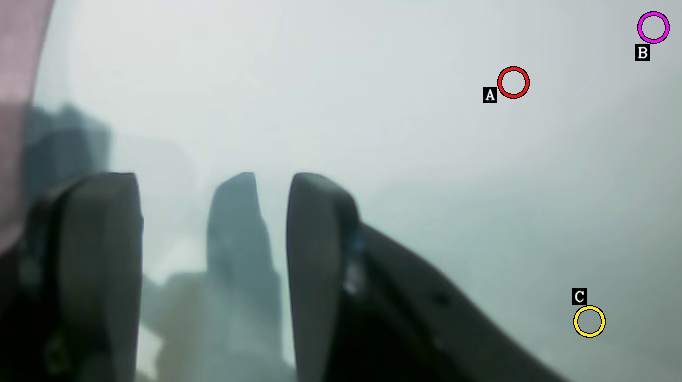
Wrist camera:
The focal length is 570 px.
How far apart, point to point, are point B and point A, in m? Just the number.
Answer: 0.04
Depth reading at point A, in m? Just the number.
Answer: 0.16
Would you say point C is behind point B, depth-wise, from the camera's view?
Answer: Yes.
